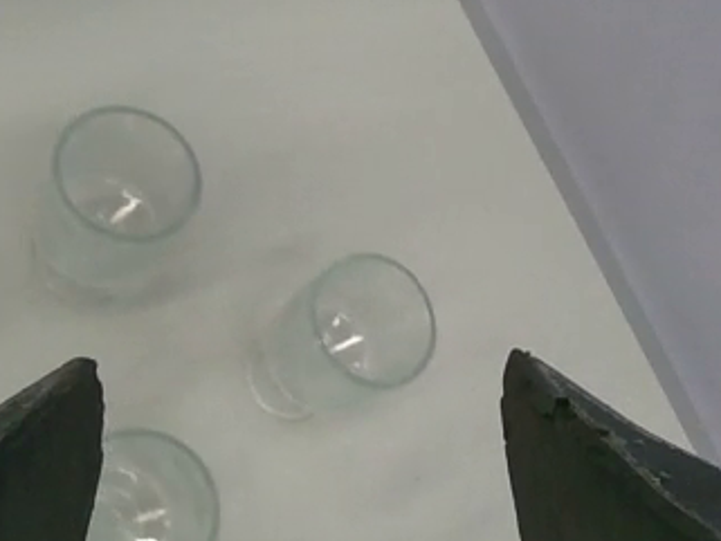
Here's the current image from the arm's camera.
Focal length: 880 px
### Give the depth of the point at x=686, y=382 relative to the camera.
About 666mm

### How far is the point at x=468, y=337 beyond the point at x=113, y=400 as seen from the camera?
About 117mm

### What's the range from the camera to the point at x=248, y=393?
About 502mm

